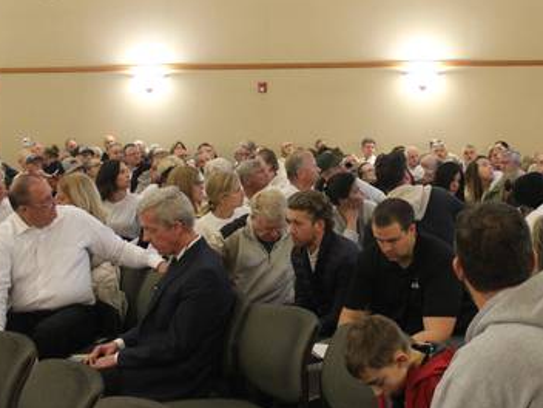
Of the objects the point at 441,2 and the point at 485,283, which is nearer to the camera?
the point at 485,283

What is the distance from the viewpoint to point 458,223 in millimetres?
2154

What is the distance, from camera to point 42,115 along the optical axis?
15.6 m

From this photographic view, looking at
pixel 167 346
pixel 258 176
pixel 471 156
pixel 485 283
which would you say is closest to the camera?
pixel 485 283

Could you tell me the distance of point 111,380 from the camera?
3885 millimetres

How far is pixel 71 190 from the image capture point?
578 centimetres

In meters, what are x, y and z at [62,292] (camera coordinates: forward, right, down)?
(4.82, -1.02, 0.43)

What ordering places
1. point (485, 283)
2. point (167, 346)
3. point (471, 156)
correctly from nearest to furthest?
1. point (485, 283)
2. point (167, 346)
3. point (471, 156)

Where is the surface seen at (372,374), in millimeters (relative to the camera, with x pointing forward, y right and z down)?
(2478, 269, 449)

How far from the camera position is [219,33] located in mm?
14918

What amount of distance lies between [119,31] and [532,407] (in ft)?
46.3

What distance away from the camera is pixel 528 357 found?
1839mm

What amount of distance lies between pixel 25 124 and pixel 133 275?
11243mm

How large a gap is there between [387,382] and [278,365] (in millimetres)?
1148

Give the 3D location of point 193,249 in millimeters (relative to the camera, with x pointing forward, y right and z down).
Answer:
(3898, -312, 183)

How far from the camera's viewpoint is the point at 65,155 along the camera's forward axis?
14.9m

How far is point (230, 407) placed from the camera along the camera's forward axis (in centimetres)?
374

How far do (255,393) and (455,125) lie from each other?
10792 millimetres

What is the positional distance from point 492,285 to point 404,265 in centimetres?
163

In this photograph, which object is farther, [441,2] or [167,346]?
[441,2]

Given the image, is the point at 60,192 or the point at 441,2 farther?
the point at 441,2

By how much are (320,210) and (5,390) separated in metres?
1.50

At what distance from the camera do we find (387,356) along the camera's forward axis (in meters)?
2.46
